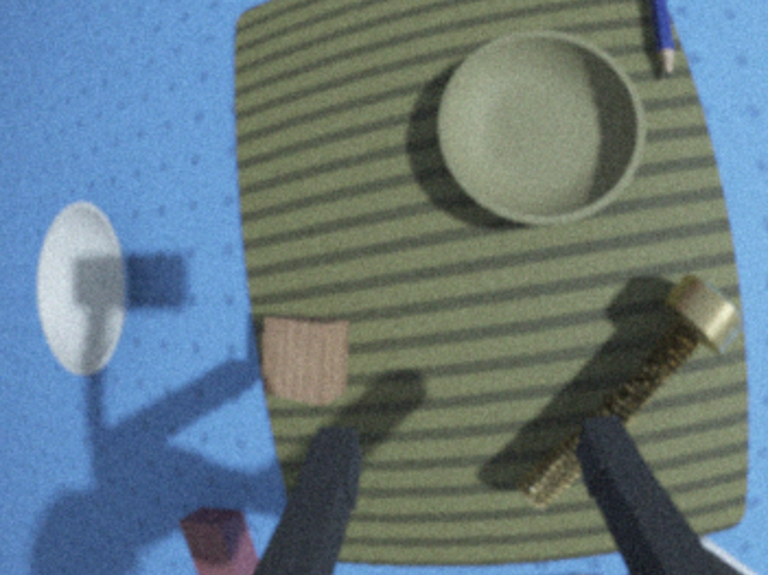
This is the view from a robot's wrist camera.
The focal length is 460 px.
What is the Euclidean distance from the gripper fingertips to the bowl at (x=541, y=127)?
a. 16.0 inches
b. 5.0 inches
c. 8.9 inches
b

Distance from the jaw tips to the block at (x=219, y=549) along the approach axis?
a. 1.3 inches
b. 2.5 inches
a

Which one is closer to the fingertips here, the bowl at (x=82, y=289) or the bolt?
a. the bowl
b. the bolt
b

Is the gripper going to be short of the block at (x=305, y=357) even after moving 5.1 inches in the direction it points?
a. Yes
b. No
b

